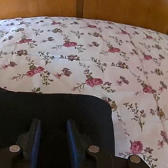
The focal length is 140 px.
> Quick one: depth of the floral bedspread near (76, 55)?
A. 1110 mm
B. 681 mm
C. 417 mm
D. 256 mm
D
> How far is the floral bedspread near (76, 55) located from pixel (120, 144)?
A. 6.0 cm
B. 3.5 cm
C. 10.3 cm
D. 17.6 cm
D
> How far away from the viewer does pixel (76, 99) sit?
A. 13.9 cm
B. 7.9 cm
A
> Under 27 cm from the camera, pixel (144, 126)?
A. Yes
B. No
A
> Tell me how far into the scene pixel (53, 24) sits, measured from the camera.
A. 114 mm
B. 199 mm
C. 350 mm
C
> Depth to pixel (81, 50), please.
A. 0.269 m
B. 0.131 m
A
